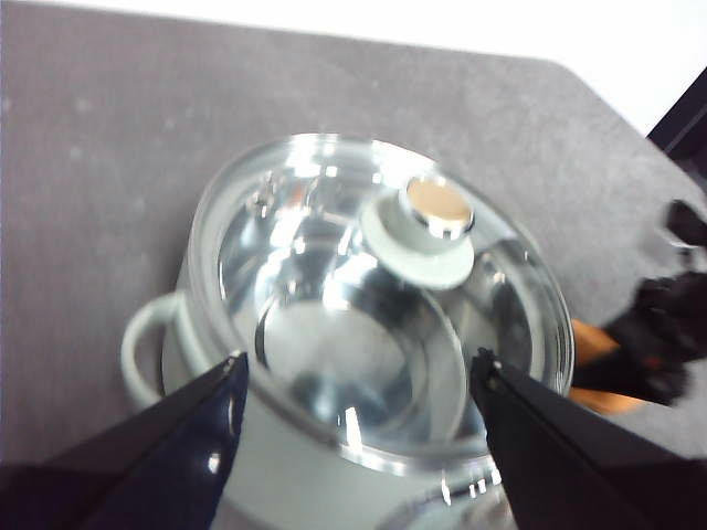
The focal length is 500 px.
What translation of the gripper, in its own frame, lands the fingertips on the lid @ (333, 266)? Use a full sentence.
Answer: Go 0.9 inches to the left, 2.8 inches down and 10.5 inches forward.
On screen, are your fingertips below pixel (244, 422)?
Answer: No.
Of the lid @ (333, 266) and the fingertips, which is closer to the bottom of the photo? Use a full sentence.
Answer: The fingertips are nearer the bottom of the photo than the lid @ (333, 266).
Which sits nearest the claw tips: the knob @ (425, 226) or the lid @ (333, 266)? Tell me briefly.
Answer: The closer one is the knob.
